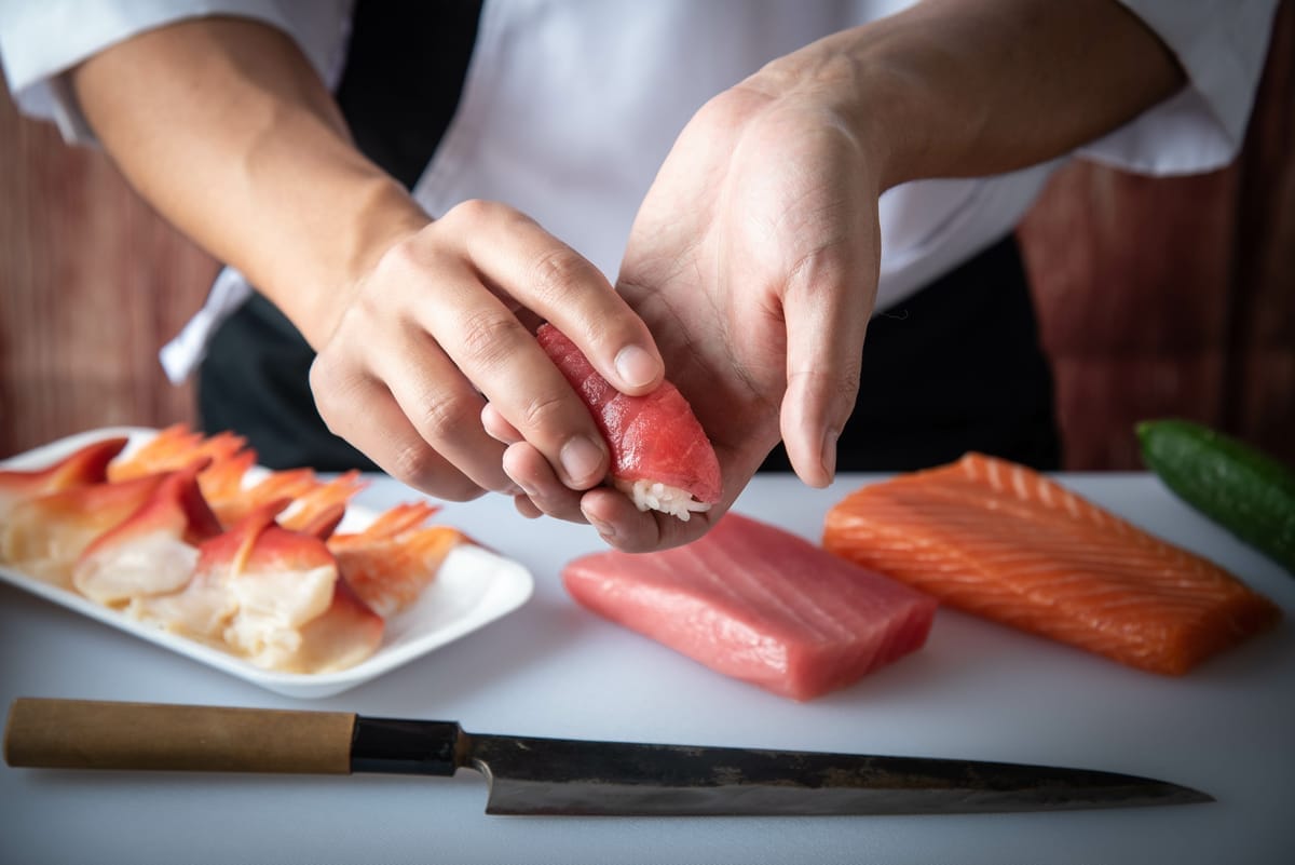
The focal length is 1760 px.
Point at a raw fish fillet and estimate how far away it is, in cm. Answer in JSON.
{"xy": [1045, 563], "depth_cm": 71.0}
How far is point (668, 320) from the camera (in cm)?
64.5
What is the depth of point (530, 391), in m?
0.574
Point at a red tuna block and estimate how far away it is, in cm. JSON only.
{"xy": [759, 606], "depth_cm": 67.9}
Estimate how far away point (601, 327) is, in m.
0.576
